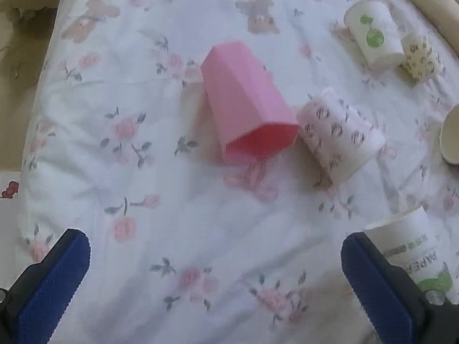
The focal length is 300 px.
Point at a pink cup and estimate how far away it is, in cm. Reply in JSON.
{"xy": [257, 124], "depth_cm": 20.8}
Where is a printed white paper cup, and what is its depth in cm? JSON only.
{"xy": [370, 22], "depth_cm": 31.5}
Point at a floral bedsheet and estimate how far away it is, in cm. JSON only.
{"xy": [216, 308], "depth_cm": 20.3}
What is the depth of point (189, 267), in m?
0.211
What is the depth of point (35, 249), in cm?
18.0
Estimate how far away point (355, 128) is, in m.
0.229
